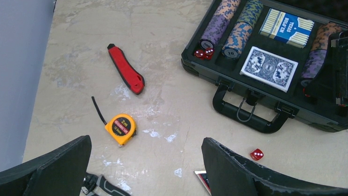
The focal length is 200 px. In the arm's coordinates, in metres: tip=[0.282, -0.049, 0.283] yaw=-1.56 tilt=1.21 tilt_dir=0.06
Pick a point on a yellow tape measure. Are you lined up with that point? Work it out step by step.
Yellow tape measure: pixel (120, 128)
Spot straight below the gripper: (166, 168)
Offset right in the image ≈ -0.094 m
Offset up in the image ≈ 0.078 m
Image right, in the arm's axes = (cos(yaw), sin(yaw)) = (cos(-1.56), sin(-1.56)) = (0.011, -1.000)
Image up, in the arm's axes = (-sin(yaw), cos(yaw)) = (1.000, 0.011)
Move = offset right · image right + offset up · image up = -0.094 · (0.011, -1.000) + 0.078 · (1.000, 0.011) = (0.077, 0.095) m
New position = tip + move = (0.282, -0.049) + (0.077, 0.095) = (0.359, 0.046) m
Distance to move = √(0.077² + 0.095²) = 0.122 m
Lined up (within 0.02 m)? 0.122 ≥ 0.02, so no
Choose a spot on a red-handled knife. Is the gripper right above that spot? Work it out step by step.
Red-handled knife: pixel (126, 74)
Spot straight below the gripper: (166, 168)
Offset right in the image ≈ -0.088 m
Offset up in the image ≈ 0.201 m
Image right, in the arm's axes = (cos(yaw), sin(yaw)) = (cos(-1.56), sin(-1.56)) = (0.011, -1.000)
Image up, in the arm's axes = (-sin(yaw), cos(yaw)) = (1.000, 0.011)
Move = offset right · image right + offset up · image up = -0.088 · (0.011, -1.000) + 0.201 · (1.000, 0.011) = (0.200, 0.090) m
New position = tip + move = (0.282, -0.049) + (0.200, 0.090) = (0.482, 0.041) m
Distance to move = √(0.200² + 0.090²) = 0.219 m
Lined up (within 0.02 m)? 0.219 ≥ 0.02, so no
